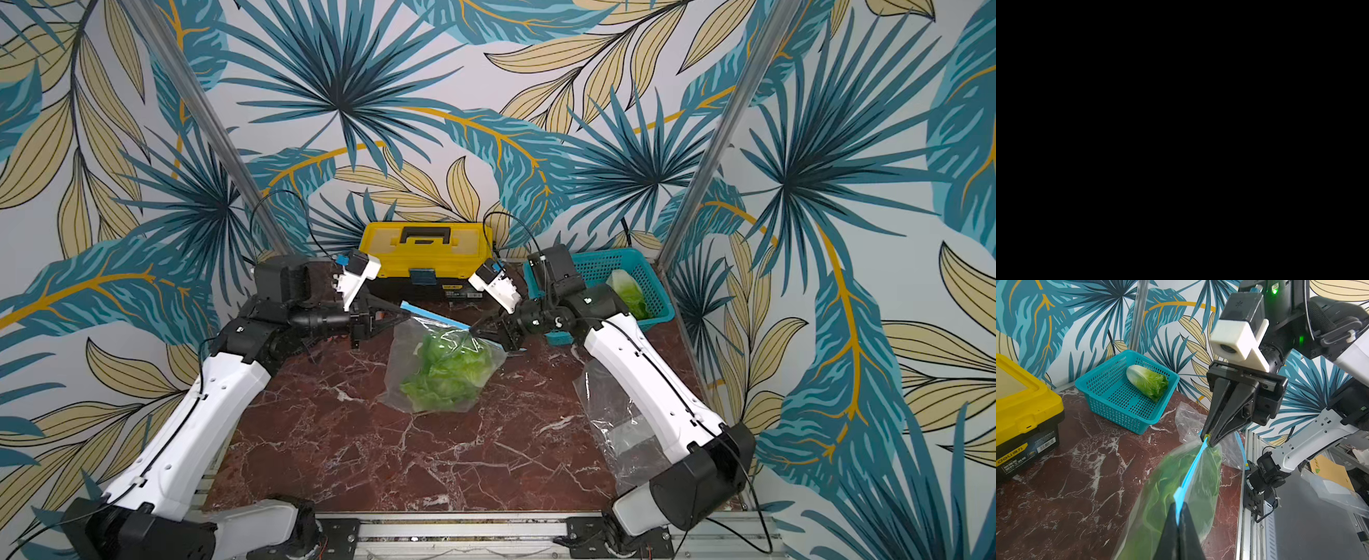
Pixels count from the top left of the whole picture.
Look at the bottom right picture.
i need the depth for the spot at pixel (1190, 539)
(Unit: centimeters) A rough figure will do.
7
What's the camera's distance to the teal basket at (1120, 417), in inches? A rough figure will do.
19
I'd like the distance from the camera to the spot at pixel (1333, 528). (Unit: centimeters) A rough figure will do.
61
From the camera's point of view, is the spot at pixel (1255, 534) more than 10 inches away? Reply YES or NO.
YES.
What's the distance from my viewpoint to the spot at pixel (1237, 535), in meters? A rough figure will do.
0.45
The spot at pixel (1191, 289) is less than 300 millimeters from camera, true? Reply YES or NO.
NO.
